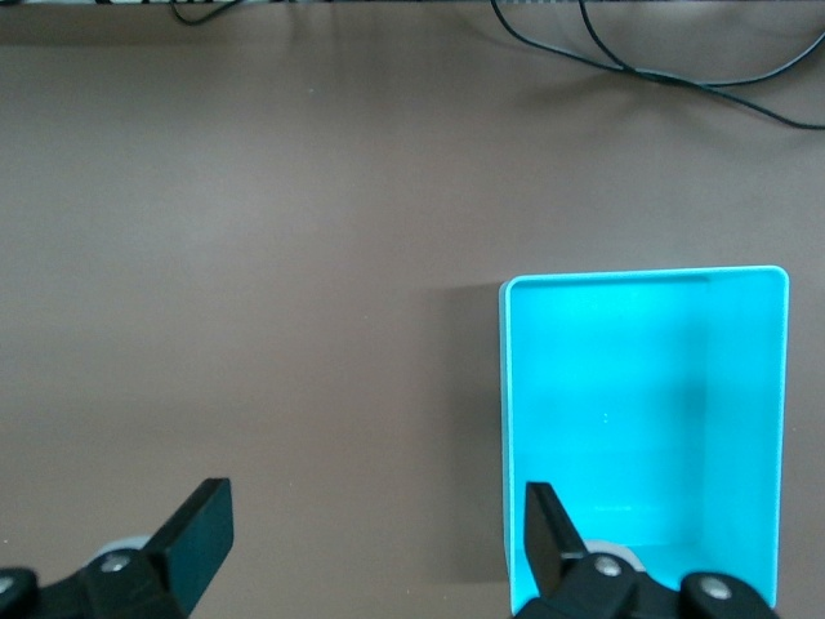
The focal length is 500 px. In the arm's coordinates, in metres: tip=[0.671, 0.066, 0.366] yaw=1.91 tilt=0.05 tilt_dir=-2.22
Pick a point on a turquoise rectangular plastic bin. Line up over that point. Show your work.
Turquoise rectangular plastic bin: at (642, 379)
Going straight down, the gripper lands at: (411, 341)
Error right in the picture ≈ 0.247 m
Error up in the picture ≈ -0.046 m
Picture right, in the arm's axes = (cos(yaw), sin(yaw)) = (cos(1.91), sin(1.91)) = (-0.333, 0.943)
Picture up, in the arm's axes = (-sin(yaw), cos(yaw)) = (-0.943, -0.333)
Move = error right × picture right + error up × picture up = 0.247 × (-0.333, 0.943) + (-0.046) × (-0.943, -0.333) = (-0.039, 0.248) m
New position = tip + move = (0.671, 0.066) + (-0.039, 0.248) = (0.632, 0.314) m
Distance to move = √((-0.039)² + 0.248²) = 0.251 m
Lined up already (within 0.02 m)? 0.251 ≥ 0.02, so no
